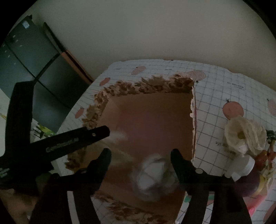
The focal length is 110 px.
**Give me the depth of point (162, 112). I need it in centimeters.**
25.8 centimeters.

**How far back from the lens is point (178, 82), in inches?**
I'd say 6.8 inches.

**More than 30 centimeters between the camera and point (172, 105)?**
No

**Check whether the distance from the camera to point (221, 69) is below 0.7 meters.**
Yes

